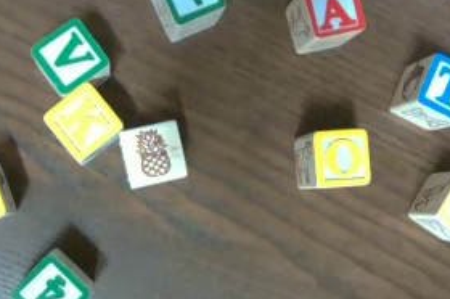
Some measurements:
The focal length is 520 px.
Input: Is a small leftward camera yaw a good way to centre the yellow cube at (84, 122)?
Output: Yes
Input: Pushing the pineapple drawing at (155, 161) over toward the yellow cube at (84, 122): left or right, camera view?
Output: Left
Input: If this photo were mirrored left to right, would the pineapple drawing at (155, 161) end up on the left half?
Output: No
